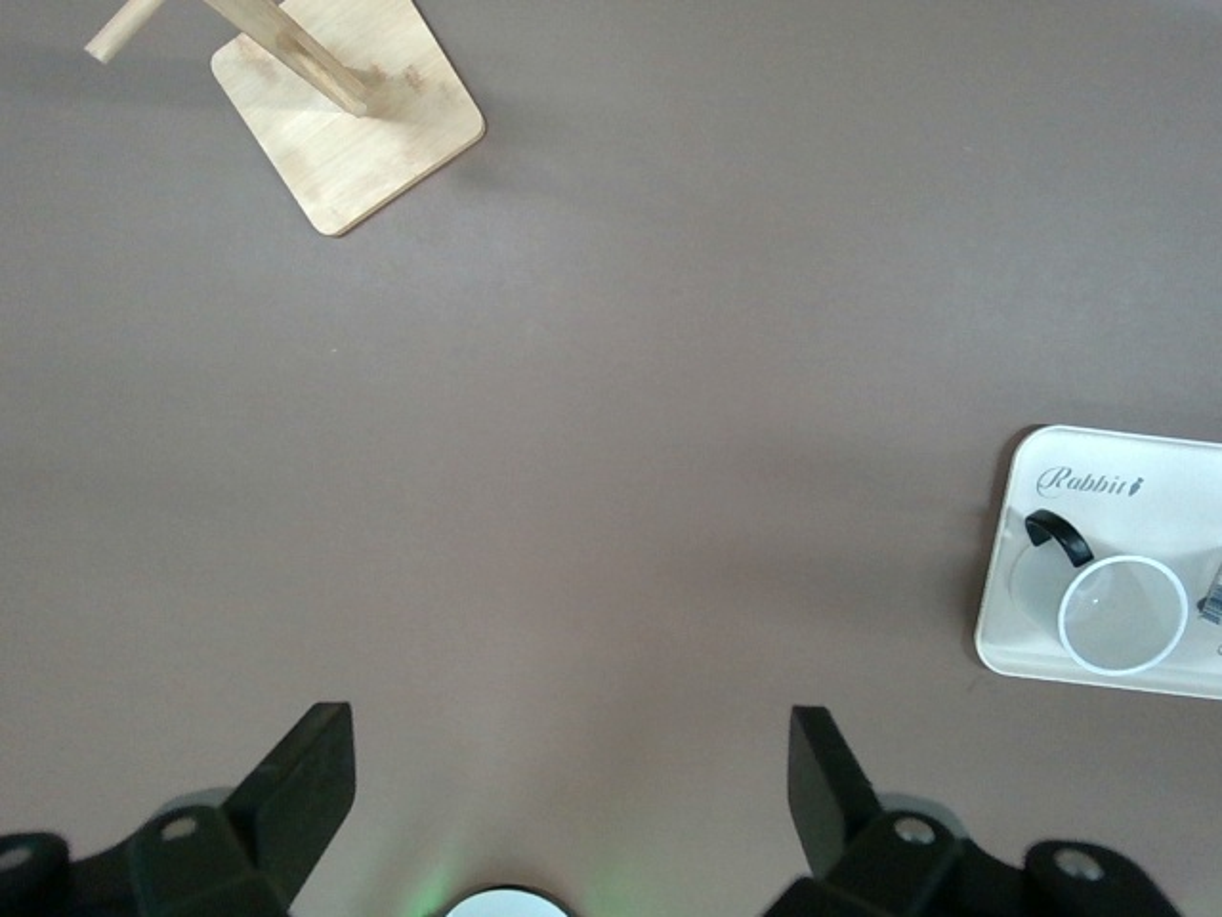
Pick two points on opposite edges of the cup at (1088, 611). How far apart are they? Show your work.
Real size ≈ 8.6 cm
Opposite edges: (1069, 653), (1113, 557)
Apparent size = √((1113 − 1069)² + (653 − 557)²) = 106 px
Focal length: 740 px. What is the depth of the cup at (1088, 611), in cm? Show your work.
Distance = focal length × real size ÷ apparent size = 740 × 8.6 ÷ 106 = 60.0 cm
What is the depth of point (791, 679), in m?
0.656
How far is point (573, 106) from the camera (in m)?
0.579
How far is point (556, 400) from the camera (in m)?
0.619
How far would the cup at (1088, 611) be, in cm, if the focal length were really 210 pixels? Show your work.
Distance = focal length × real size ÷ apparent size = 210 × 8.6 ÷ 106 = 17.0 cm
